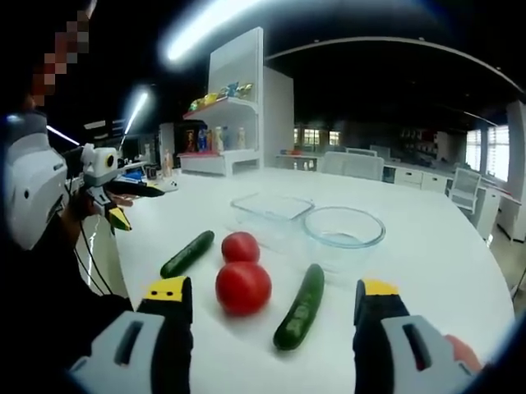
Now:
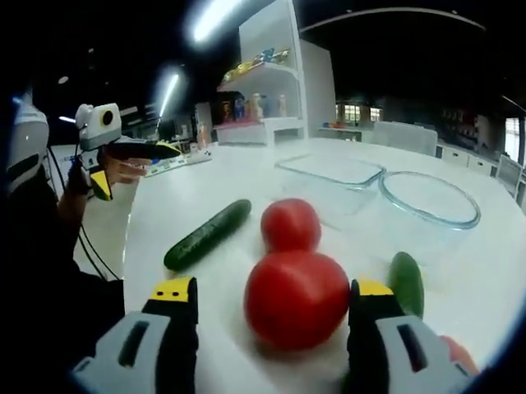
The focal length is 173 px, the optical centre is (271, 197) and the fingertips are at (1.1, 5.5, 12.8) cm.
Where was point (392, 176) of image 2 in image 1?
[316, 212]
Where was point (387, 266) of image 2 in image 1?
[304, 273]
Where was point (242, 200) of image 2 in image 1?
[208, 232]
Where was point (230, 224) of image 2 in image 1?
[201, 248]
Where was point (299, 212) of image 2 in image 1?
[245, 241]
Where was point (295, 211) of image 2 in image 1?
[243, 240]
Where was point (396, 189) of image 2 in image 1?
[316, 222]
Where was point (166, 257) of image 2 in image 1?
[161, 270]
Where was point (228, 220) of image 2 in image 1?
[199, 246]
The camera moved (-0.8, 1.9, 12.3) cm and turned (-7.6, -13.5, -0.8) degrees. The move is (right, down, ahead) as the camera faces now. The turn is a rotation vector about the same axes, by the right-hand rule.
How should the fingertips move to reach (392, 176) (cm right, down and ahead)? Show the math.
Same point in image 1: (316, 212)
Lens distortion: too large to triangulate
Depth by eye ≈ 22.4 cm
Right of the camera ≈ 19.1 cm
Down from the camera ≈ -3.3 cm
From the fingertips = (right, down, depth) - fingertips = (19.1, -3.3, 22.4) - (1.1, 5.5, 12.8) = (18.0, -8.8, 9.6) cm
Between the fingers? no
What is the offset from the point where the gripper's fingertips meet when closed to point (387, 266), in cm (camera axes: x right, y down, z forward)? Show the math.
Same point in image 1: (304, 273)
Lens distortion: too large to triangulate
Depth by eye ≈ 14.9 cm
Right of the camera ≈ 12.8 cm
Down from the camera ≈ 7.6 cm
From the fingertips = (right, down, depth) - fingertips = (12.8, 7.6, 14.9) - (1.1, 5.5, 12.8) = (11.7, 2.1, 2.1) cm
Between the fingers? no
